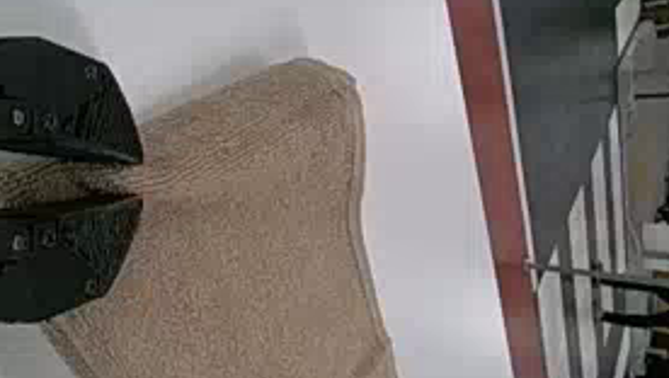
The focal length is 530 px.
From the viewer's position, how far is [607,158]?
219.41 inches

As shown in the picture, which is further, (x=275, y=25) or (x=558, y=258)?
(x=558, y=258)

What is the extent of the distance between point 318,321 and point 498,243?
2828mm

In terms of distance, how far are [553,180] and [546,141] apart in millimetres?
358

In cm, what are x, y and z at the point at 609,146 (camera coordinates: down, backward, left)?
(-45.5, -564.7, -292.4)

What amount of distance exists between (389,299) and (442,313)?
9.8 cm

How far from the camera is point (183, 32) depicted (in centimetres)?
25.7

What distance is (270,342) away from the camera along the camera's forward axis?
29.6cm

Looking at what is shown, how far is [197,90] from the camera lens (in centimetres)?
26.6

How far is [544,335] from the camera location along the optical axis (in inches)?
152.23

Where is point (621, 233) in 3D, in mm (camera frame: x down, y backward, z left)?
(530, -6328, -3411)

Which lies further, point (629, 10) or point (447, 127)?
point (629, 10)

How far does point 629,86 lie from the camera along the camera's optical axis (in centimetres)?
609.1

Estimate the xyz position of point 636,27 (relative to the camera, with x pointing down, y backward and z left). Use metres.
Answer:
(-2.142, -6.996, -3.997)

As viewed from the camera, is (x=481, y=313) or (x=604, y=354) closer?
(x=481, y=313)

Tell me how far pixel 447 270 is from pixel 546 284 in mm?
3728

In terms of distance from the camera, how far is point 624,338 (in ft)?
22.283

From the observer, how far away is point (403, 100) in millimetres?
403

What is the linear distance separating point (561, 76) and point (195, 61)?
427.8 cm

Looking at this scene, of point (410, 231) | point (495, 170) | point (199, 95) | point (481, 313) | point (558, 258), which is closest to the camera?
point (199, 95)

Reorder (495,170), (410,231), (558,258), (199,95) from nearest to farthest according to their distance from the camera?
(199,95) → (410,231) → (495,170) → (558,258)

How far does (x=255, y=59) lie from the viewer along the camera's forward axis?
0.293 m

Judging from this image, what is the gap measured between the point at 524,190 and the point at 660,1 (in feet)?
19.579
